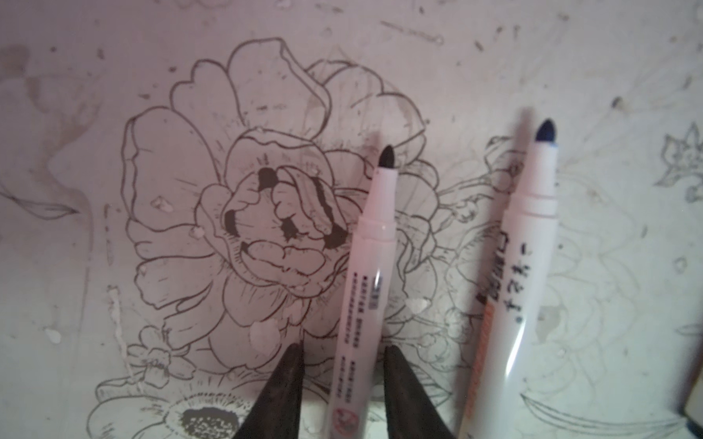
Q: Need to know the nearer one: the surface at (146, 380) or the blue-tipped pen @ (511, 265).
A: The blue-tipped pen @ (511, 265).
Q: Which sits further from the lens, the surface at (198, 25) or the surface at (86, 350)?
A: The surface at (86, 350).
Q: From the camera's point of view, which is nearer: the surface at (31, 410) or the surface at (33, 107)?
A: The surface at (33, 107).
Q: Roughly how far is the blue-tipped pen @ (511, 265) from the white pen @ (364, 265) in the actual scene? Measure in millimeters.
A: 43 mm.
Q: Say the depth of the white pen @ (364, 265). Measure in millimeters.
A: 82 mm.
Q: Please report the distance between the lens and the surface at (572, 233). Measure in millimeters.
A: 88 mm.
